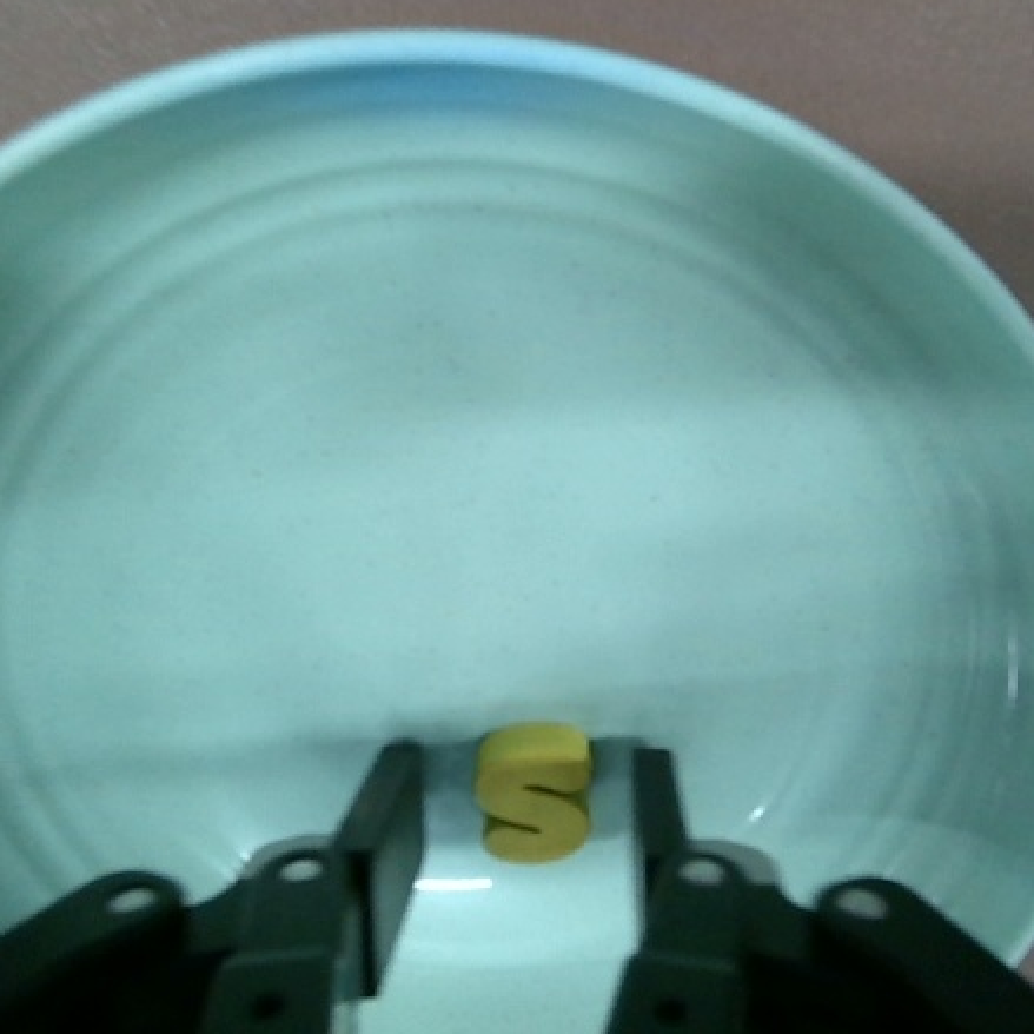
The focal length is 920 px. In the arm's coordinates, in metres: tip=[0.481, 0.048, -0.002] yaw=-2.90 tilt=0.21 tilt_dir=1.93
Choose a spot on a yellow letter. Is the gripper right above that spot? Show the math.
Yellow letter: pixel (533, 769)
Where the gripper would land: (530, 804)
Offset right in the image ≈ 0.002 m
Offset up in the image ≈ 0.015 m
Image right, in the arm's axes = (cos(yaw), sin(yaw)) = (cos(-2.90), sin(-2.90)) = (-0.971, -0.239)
Image up, in the arm's axes = (-sin(yaw), cos(yaw)) = (0.239, -0.971)
Move = offset right × image right + offset up × image up = 0.002 × (-0.971, -0.239) + 0.015 × (0.239, -0.971) = (0.002, -0.015) m
Goal = tip + move = (0.481, 0.048) + (0.002, -0.015) = (0.483, 0.033) m
Distance to move = √(0.002² + (-0.015)²) = 0.015 m
Lined up (within 0.02 m)? 0.015 < 0.02, so yes
